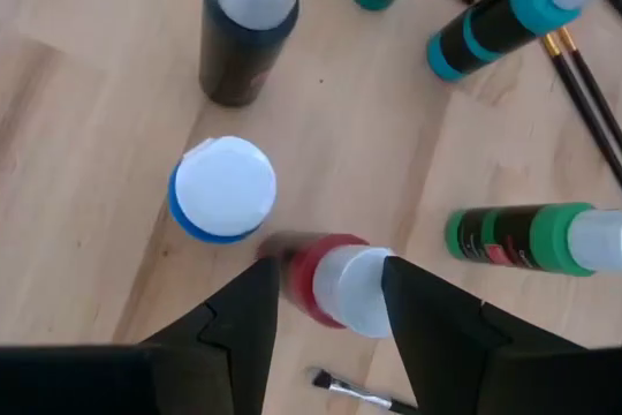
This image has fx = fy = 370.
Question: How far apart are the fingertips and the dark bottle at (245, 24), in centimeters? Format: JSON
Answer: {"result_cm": 8.4}

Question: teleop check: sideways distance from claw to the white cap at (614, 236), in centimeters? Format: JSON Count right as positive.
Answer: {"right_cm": 11.0}

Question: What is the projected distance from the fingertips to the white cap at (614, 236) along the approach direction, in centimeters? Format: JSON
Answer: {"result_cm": 3.2}

